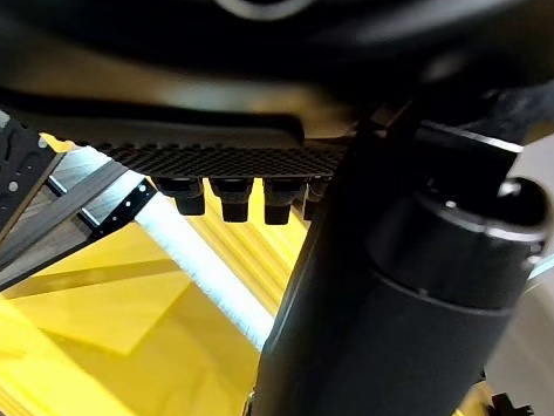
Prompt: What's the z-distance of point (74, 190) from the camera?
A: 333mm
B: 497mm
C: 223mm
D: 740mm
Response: B

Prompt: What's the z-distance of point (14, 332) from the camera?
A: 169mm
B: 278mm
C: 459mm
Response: C

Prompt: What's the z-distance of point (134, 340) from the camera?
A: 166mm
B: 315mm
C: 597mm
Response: C

